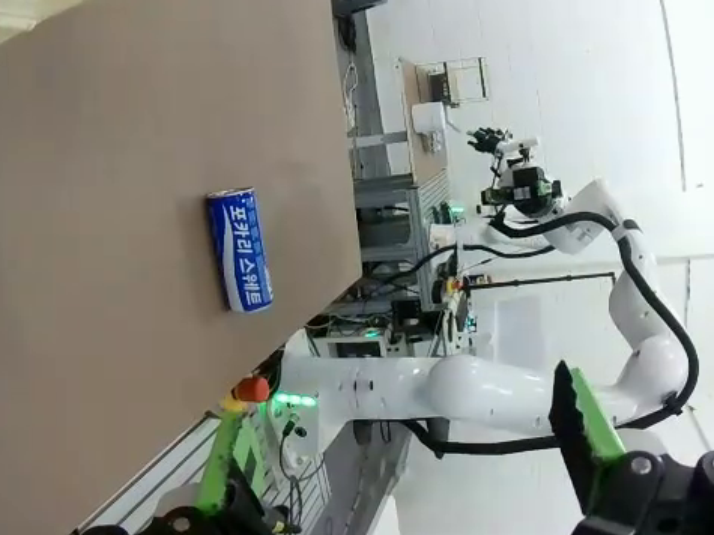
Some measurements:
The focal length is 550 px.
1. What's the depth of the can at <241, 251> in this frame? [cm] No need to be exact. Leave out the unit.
57
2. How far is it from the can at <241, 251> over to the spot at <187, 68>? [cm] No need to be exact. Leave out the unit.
21
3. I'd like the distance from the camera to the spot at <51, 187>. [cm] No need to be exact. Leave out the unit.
36
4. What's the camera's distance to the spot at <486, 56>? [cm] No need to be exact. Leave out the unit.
378
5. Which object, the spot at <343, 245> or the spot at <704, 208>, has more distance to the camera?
spot at <704, 208>
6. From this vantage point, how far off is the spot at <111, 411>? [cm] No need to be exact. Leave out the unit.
41
